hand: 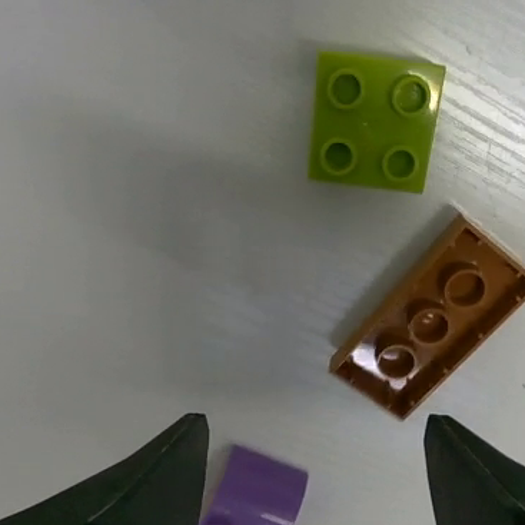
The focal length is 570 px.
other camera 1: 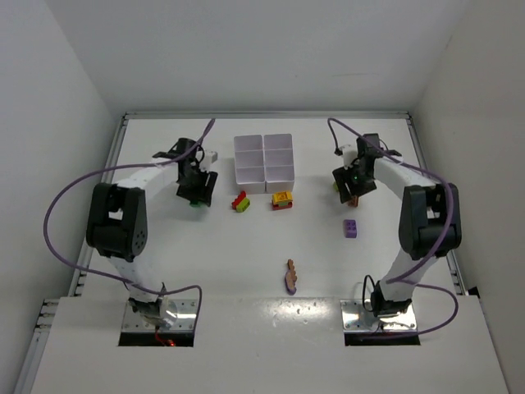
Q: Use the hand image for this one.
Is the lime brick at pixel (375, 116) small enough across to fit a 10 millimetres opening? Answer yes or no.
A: No.
